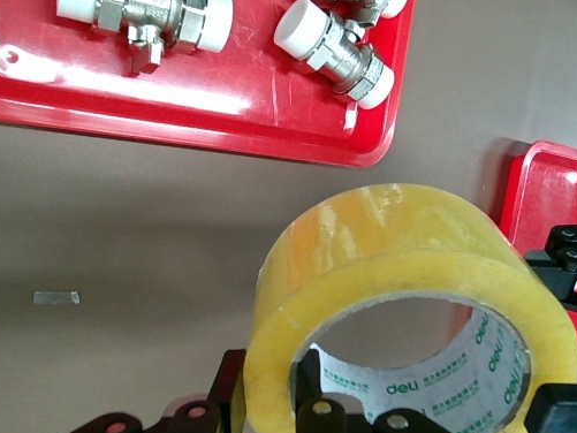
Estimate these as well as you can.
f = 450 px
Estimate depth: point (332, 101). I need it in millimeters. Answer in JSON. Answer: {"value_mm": 400}
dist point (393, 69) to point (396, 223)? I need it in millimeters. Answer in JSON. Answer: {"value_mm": 301}
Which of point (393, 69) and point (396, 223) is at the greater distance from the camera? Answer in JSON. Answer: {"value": "point (393, 69)"}
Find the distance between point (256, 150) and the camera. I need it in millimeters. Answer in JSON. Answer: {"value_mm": 354}
